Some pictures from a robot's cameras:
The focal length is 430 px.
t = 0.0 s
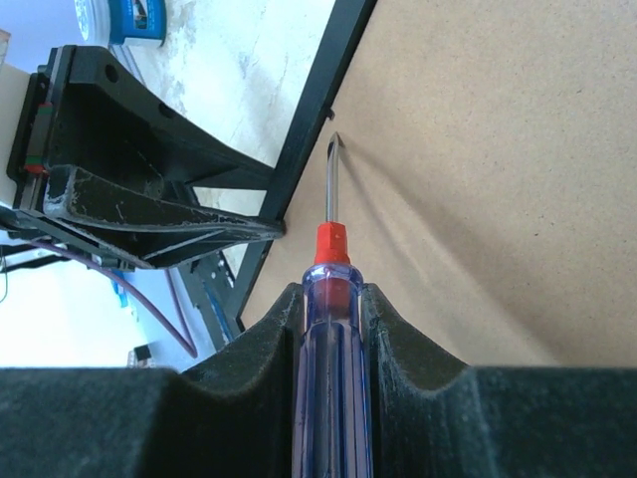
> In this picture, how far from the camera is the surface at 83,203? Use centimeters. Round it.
18
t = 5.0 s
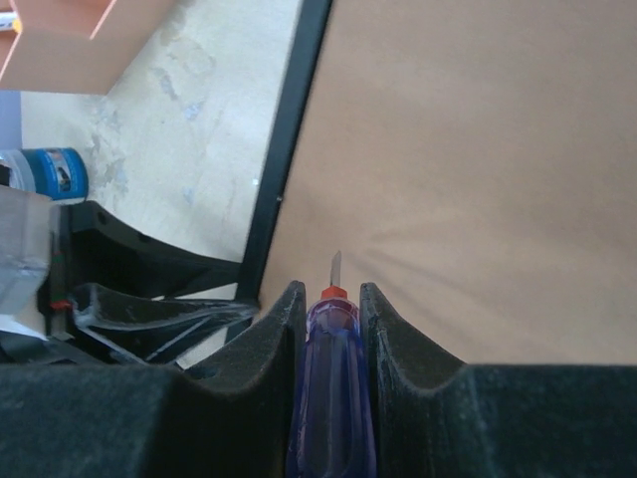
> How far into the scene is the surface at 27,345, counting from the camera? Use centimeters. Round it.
24
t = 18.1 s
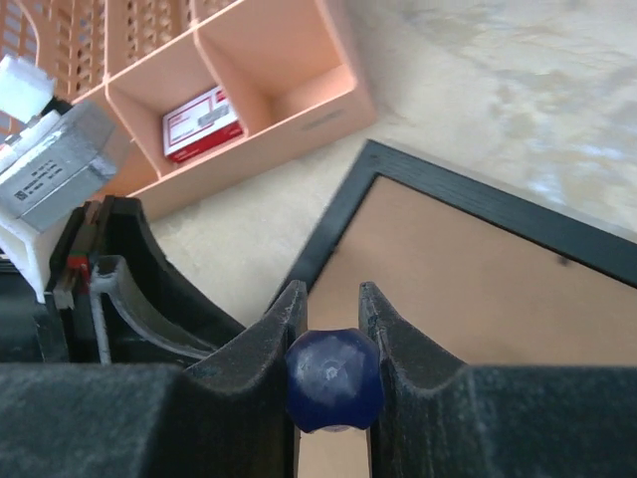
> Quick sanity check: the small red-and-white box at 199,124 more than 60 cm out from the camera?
No.
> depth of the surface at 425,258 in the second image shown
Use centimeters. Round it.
23
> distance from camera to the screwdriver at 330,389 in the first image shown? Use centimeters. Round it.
11
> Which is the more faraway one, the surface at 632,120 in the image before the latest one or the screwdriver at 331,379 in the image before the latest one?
surface at 632,120 in the image before the latest one
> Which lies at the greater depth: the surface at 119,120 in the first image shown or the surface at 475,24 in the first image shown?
surface at 119,120 in the first image shown
